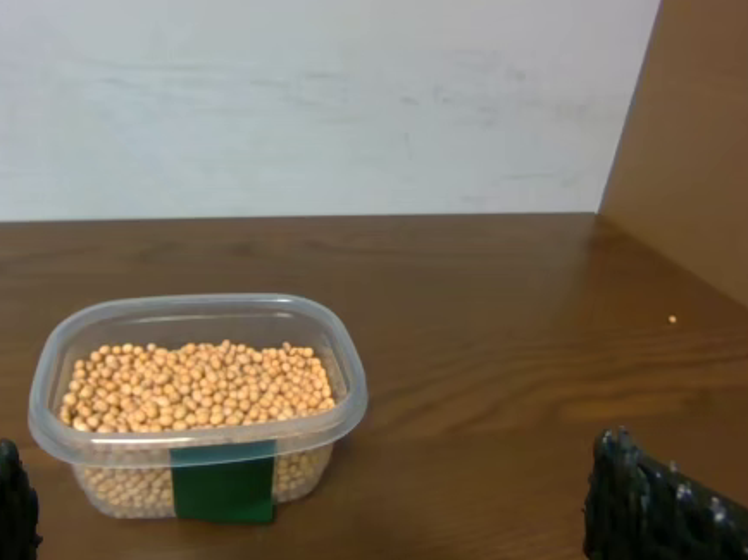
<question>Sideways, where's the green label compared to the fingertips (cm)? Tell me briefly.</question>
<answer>Probably 3.7 centimeters to the left.</answer>
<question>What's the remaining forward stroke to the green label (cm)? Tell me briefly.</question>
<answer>Around 12.9 centimeters to go.</answer>
